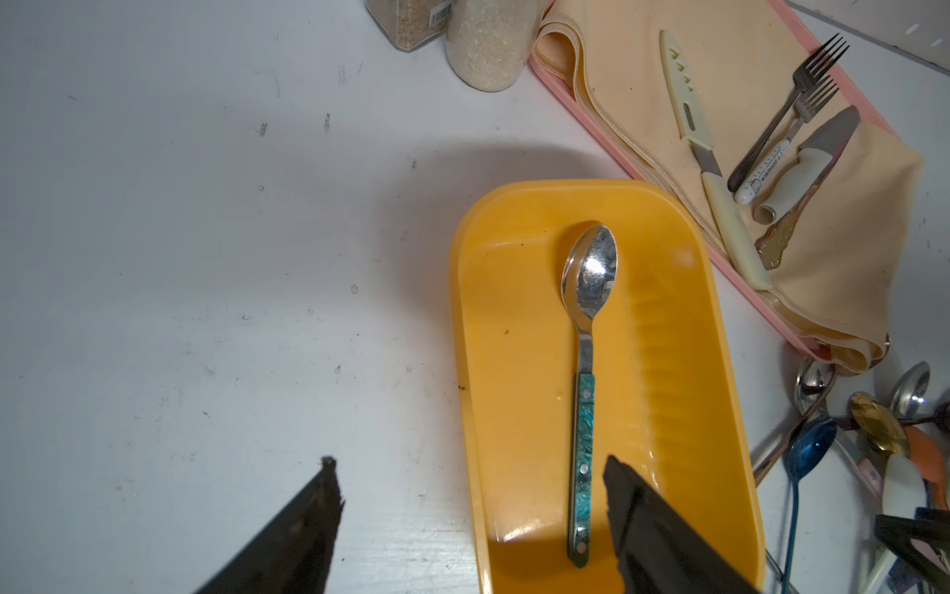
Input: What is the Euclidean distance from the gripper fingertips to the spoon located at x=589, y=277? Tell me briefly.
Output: Looks like 17.2 cm.
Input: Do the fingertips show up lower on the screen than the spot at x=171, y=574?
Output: No.
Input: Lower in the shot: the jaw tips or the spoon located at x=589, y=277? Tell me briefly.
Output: The jaw tips are lower in the shot.
